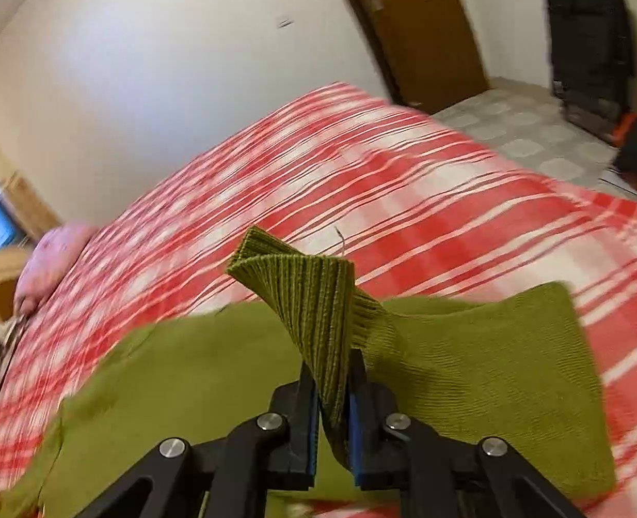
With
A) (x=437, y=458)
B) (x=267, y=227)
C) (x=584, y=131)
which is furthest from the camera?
(x=584, y=131)

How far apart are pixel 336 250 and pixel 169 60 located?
7.070 feet

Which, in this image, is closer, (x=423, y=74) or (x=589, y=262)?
(x=589, y=262)

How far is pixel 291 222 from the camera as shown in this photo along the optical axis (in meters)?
0.396

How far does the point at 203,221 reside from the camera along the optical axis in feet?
1.861

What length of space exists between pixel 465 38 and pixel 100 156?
285.9 cm

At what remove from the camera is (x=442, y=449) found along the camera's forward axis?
0.062 m

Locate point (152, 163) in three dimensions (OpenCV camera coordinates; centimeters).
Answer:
(-120.5, -70.4, 200.0)

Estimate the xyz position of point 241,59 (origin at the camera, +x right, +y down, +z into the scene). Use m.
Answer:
(-0.522, -1.336, 1.773)

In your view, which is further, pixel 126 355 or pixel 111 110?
pixel 111 110

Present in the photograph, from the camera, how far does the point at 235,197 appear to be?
576 millimetres

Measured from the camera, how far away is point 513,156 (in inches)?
51.56

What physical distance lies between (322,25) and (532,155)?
1.562 m

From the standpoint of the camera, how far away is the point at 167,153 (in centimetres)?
199.5

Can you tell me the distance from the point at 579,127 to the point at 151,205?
212.9 centimetres

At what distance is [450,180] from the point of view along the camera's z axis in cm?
30.9

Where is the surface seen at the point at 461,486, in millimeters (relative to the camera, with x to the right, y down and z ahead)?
(36, 56, 58)

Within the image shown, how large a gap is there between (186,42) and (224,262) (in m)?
2.037

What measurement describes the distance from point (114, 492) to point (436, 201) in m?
0.317

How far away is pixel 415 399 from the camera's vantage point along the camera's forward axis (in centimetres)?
15.3

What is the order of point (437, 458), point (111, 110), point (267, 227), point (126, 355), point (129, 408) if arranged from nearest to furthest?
point (437, 458), point (129, 408), point (126, 355), point (267, 227), point (111, 110)

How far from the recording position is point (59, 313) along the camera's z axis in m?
0.735

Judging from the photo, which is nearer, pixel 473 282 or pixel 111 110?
pixel 473 282
